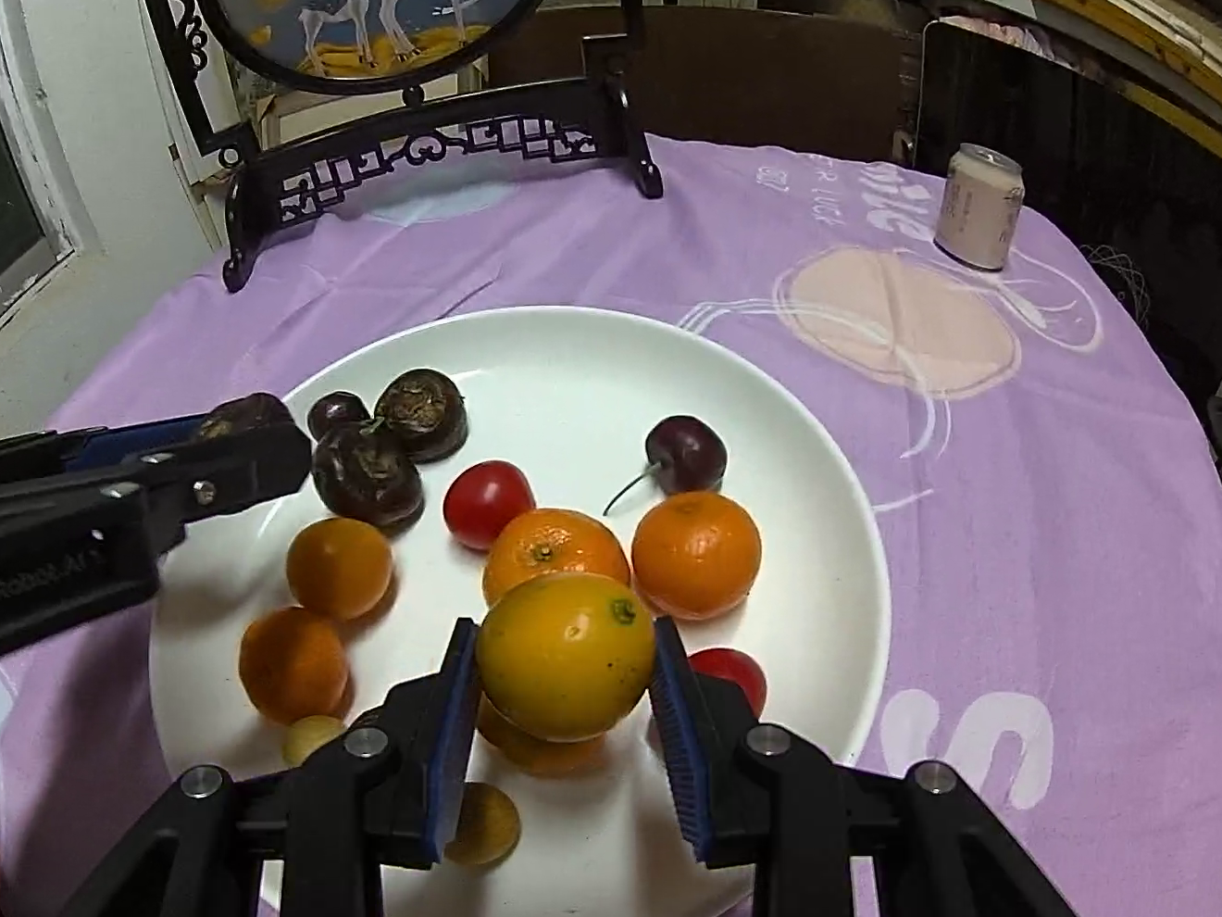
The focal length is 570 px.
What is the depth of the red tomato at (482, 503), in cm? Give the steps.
True size ≈ 3.2 cm
Opposite edges: (451, 532), (519, 470)
Size in pixels = √((519 − 451)² + (532 − 470)²) = 92 px
Depth = focal length × true size / size in pixels = 570 × 3.2 / 92 = 19.8 cm
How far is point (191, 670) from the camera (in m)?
0.162
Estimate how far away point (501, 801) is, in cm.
13.3
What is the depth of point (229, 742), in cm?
15.4
